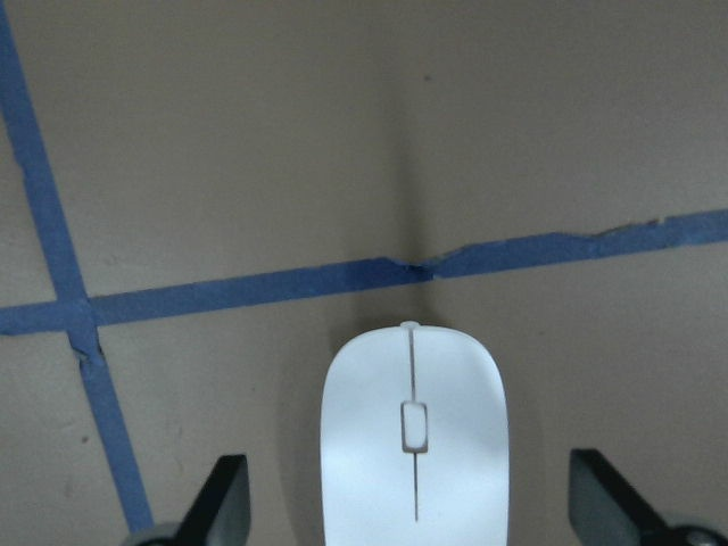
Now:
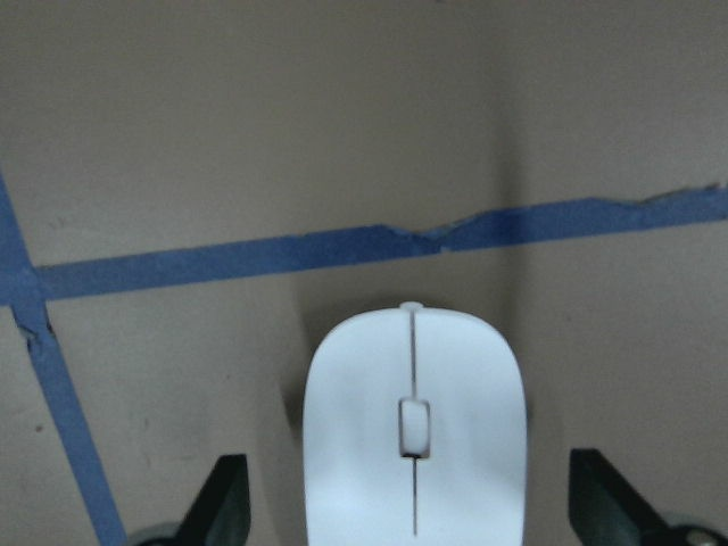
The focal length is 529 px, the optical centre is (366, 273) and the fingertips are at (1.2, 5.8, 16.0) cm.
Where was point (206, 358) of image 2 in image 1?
[235, 373]
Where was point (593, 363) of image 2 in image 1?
[563, 370]
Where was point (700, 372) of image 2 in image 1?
[654, 377]
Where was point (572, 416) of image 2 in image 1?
[548, 417]
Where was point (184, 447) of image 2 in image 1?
[213, 453]
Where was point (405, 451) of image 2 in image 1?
[406, 447]
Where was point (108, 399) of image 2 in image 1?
[148, 412]
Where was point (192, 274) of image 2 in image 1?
[225, 301]
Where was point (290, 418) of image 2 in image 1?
[308, 423]
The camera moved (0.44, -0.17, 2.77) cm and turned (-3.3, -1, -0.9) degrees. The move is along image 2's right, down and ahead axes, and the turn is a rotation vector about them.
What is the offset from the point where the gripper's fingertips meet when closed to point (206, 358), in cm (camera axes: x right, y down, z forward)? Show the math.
Same point in image 1: (235, 373)
Lens distortion: small
Corrected for the turn = (235, 373) rotated by (3.3, 1, 0.9) degrees = (245, 339)
Disparity in x = 245 − 206 = 39 px
Pixels from centre = 245 − 366 = -121 px
Depth = (focal length × move right − pixels from centre × move ahead) / disparity = (529 × 0.44 − (-121) × 2.77) / 39 = (232.76 − (-335.17)) / 39 = 567.93 / 39 = 14.6 cm
Right of the camera = (x − centre x) × depth / focal length = (206 − 366) × 14.6 / 529 = -4.4 cm
Down from the camera = (y − centre y) × depth / focal length = (358 − 273) × 14.6 / 529 = 2.3 cm
From the fingertips = (right, down, depth) − fingertips = (-4.4, 2.3, 14.6) − (1.2, 5.8, 16.0) = (-5.6, -3.5, -1.4) cm
Between the fingers? no
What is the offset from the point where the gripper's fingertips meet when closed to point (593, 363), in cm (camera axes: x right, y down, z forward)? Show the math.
Same point in image 1: (563, 370)
Lens distortion: small
Corrected for the turn = (563, 370) rotated by (3.3, 1, 0.9) degrees = (570, 342)
Disparity in x = 570 − 593 = -23 px
Pixels from centre = 570 − 366 = 204 px
Depth = (focal length × move right − pixels from centre × move ahead) / disparity = (529 × 0.44 − 204 × 2.77) / (-23) = (232.76 − 565.08) / (-23) = -332.32 / (-23) = 14.4 cm
Right of the camera = (x − centre x) × depth / focal length = (593 − 366) × 14.4 / 529 = 6.2 cm
Down from the camera = (y − centre y) × depth / focal length = (363 − 273) × 14.4 / 529 = 2.4 cm
From the fingertips = (right, down, depth) − fingertips = (6.2, 2.4, 14.4) − (1.2, 5.8, 16.0) = (5.0, -3.4, -1.6) cm
Between the fingers? no
